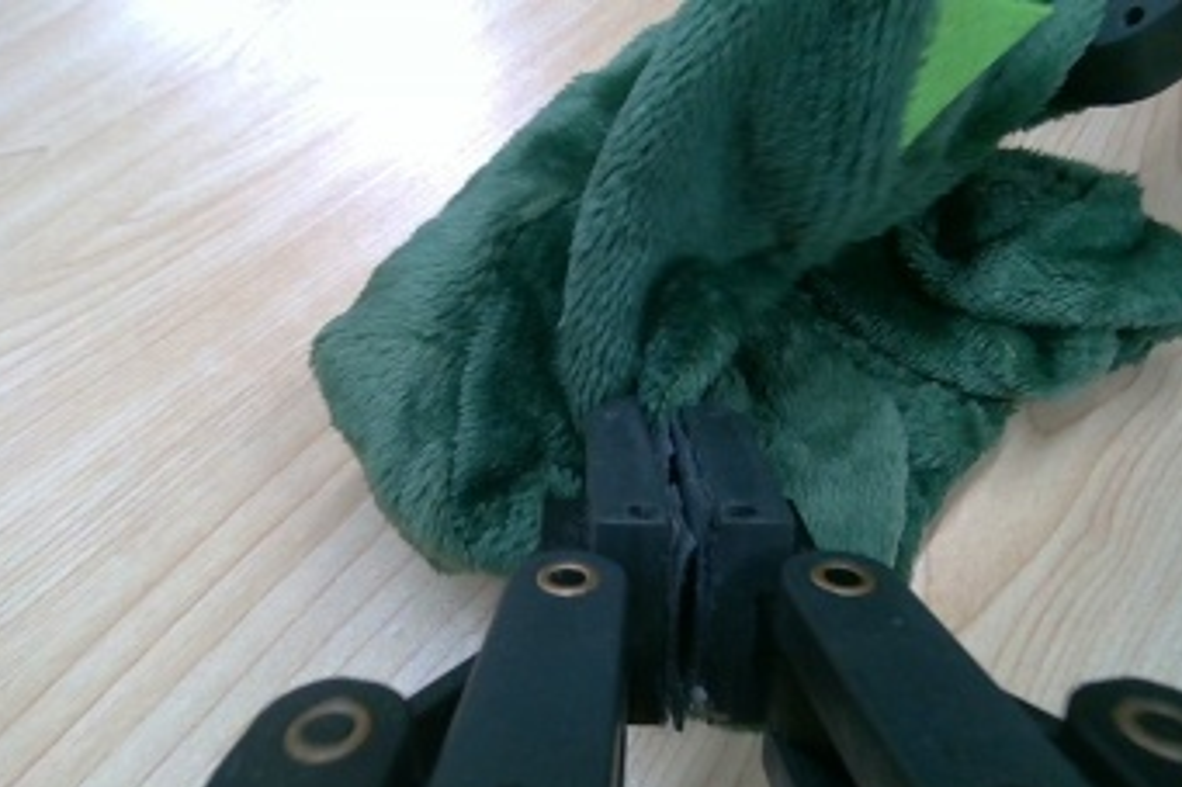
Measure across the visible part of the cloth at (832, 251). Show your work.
True size ~ 12.9 cm
Opposite edges: (434, 563), (1070, 66)
Size in the image = sqrt((1070 - 434)**2 + (563 - 66)**2) = 807 px
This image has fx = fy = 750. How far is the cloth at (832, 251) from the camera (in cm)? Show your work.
Depth = focal length * true size / size in the image = 750 * 12.9 / 807 = 12.0 cm
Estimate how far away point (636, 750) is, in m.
0.136
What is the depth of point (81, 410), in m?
0.184
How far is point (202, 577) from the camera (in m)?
0.160
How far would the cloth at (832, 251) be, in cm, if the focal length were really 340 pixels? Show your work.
Depth = focal length * true size / size in the image = 340 * 12.9 / 807 = 5.4 cm
